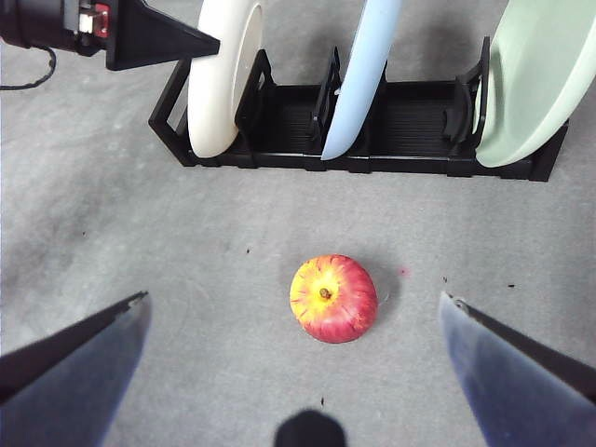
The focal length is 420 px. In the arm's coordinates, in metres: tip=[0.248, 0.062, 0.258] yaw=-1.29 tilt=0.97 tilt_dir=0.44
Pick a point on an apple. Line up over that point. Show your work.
Apple: pixel (333, 304)
Going straight down, the gripper lands at: (373, 421)
Error right in the image ≈ -0.018 m
Error up in the image ≈ 0.074 m
Image right, in the arm's axes = (cos(yaw), sin(yaw)) = (cos(-1.29), sin(-1.29)) = (0.277, -0.961)
Image up, in the arm's axes = (-sin(yaw), cos(yaw)) = (0.961, 0.277)
Move = error right * image right + error up * image up = -0.018 * (0.277, -0.961) + 0.074 * (0.961, 0.277) = (0.066, 0.038) m
Target = tip + move = (0.248, 0.062) + (0.066, 0.038) = (0.314, 0.100) m
Distance to move = sqrt(0.066^2 + 0.038^2) = 0.076 m
Already lined up (within 0.02 m)? 0.076 >= 0.02, so no
